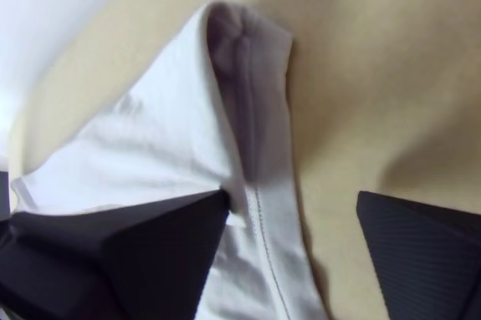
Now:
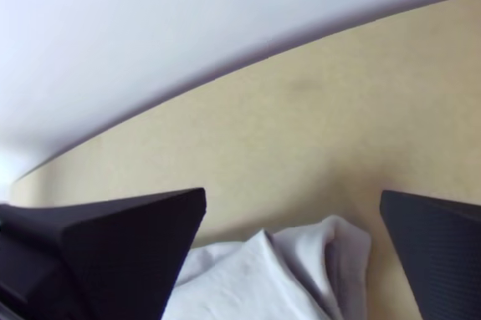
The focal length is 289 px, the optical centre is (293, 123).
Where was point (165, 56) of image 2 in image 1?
out of view
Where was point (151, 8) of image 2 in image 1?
out of view
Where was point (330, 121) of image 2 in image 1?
out of view
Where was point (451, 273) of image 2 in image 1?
on the gripper
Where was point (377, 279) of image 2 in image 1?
[302, 98]
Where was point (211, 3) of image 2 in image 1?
out of view
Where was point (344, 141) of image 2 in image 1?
out of view
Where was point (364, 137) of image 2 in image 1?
out of view
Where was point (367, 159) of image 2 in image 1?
out of view
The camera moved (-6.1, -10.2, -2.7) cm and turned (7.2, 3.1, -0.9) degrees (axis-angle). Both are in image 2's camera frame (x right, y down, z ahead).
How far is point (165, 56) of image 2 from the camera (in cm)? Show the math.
Same point in image 1: out of view, so can't triangulate
Depth by eye ≈ 27.3 cm
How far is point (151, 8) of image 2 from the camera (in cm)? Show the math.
Same point in image 1: out of view, so can't triangulate
Depth by eye ≈ 21.1 cm
